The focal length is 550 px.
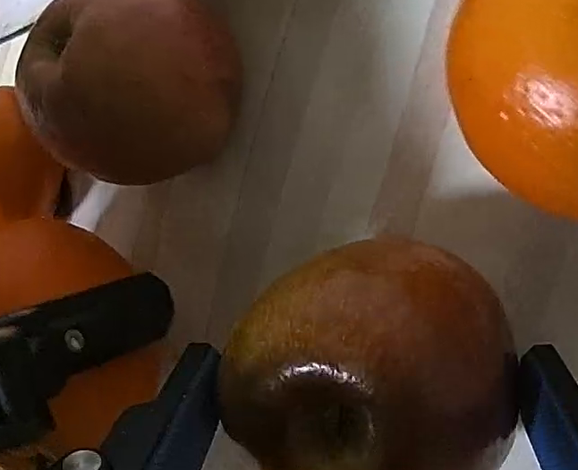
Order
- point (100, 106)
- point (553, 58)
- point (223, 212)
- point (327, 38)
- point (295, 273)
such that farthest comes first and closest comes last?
point (223, 212) > point (327, 38) > point (100, 106) > point (295, 273) > point (553, 58)

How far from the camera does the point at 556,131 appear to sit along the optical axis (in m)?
0.087

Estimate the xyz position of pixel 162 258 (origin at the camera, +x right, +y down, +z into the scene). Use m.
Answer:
(-0.045, 0.008, 0.192)

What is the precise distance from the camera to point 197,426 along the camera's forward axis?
0.331 ft

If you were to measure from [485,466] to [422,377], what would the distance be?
0.028m

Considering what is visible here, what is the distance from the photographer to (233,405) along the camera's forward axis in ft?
0.332

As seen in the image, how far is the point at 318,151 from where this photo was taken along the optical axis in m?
0.160

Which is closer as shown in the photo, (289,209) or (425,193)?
(425,193)

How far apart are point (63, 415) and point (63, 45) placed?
96 mm

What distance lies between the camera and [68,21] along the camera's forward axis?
132 millimetres

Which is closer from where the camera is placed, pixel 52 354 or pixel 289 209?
pixel 52 354

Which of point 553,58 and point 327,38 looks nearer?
point 553,58

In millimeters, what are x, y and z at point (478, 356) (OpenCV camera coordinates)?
(33, 22, 91)

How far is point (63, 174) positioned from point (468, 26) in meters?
0.171

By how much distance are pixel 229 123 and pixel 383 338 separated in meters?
0.093

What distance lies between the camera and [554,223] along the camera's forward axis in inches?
5.00

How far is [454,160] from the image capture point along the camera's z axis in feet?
0.459

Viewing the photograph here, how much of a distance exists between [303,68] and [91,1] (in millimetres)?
66

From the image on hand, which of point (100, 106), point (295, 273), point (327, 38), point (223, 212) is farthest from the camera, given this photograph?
point (223, 212)

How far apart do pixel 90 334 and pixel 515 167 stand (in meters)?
0.102

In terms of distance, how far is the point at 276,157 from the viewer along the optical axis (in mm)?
167

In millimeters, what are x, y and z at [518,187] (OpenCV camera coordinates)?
(44, -9, 100)

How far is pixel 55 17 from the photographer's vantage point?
135 millimetres
